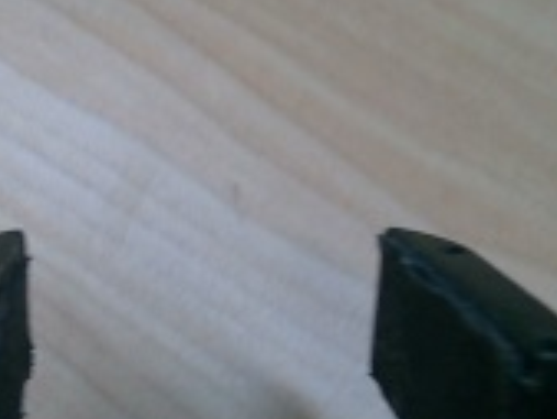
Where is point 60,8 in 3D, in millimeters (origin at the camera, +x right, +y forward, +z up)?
(-51, 162, 47)

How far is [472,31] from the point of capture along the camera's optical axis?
18.1 centimetres

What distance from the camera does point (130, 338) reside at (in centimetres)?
12.4

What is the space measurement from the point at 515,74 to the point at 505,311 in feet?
0.359

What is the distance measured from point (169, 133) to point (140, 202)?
18mm

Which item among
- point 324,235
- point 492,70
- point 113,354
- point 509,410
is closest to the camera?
point 509,410

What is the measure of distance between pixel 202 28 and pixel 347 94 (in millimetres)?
36

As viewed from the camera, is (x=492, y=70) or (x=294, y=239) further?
(x=492, y=70)

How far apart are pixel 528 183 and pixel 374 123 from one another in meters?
0.033

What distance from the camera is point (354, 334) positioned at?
134 millimetres

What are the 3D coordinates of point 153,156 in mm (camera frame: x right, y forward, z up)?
(-26, 145, 11)

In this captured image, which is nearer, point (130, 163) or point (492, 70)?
point (130, 163)

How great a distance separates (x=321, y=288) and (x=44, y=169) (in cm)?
5.9

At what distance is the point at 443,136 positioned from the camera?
0.162m

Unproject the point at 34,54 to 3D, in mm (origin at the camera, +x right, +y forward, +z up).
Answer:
(-54, 154, 35)

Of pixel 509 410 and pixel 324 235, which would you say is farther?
pixel 324 235

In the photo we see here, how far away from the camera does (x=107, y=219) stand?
136 millimetres

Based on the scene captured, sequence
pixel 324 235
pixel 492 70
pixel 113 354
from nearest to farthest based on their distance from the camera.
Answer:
pixel 113 354 < pixel 324 235 < pixel 492 70

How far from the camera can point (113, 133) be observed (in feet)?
0.481

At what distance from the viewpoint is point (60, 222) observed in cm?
13.3

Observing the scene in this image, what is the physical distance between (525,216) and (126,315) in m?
0.083

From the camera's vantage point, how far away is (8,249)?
87 mm

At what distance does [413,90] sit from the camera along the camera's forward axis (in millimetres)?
168
